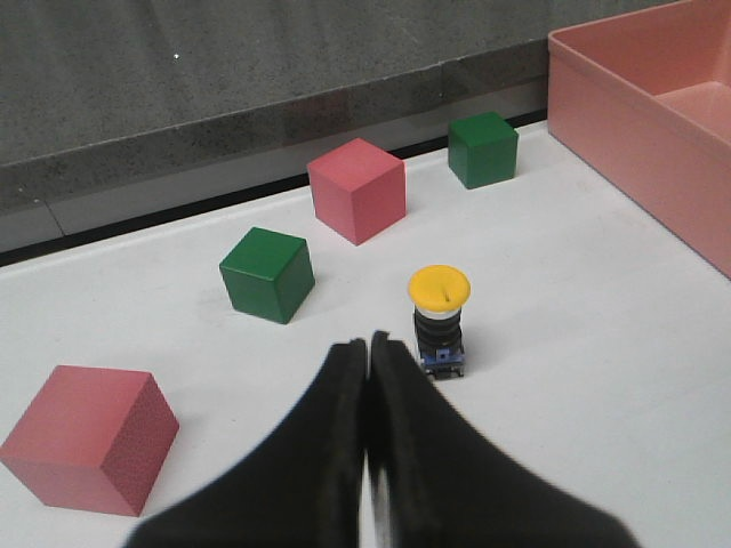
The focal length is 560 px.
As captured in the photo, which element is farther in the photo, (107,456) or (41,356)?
(41,356)

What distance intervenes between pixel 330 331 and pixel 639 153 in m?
0.282

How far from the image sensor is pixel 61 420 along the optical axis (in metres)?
0.307

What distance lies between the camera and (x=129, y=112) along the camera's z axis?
495 millimetres

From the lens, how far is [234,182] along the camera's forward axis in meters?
0.530

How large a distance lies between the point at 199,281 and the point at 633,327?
1.091ft

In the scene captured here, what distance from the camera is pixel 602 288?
42.0 cm

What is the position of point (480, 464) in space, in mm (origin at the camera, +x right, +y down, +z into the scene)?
(14, 25, 68)

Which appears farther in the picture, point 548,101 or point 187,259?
point 548,101

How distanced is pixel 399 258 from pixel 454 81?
0.179 m

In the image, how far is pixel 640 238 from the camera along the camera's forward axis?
0.452 metres

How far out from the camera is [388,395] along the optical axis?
0.288ft

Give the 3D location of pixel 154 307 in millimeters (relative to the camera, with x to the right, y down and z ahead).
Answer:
(-168, 45, 450)

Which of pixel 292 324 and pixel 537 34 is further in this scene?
pixel 537 34

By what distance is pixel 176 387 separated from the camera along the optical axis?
39.2cm

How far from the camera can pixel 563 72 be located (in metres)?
0.514

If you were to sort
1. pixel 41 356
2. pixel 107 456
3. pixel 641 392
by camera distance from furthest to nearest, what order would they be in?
pixel 41 356 > pixel 641 392 > pixel 107 456

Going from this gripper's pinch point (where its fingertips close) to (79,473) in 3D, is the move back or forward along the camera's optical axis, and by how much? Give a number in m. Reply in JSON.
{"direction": "forward", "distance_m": 0.179}

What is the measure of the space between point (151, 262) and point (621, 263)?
38.6 cm

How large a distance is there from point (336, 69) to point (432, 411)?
1.574 feet

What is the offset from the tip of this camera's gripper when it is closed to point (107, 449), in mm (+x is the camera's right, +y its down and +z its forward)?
(-134, 70, 180)

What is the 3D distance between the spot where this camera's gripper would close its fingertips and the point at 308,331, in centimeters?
30.7

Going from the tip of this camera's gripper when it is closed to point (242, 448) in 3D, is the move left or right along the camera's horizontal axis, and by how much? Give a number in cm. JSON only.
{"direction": "left", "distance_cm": 7.7}

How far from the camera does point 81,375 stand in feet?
1.080

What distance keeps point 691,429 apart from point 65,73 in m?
0.618

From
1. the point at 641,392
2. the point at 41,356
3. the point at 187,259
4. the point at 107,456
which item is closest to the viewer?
the point at 107,456

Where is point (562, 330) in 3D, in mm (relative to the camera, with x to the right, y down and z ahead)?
(138, 56, 396)
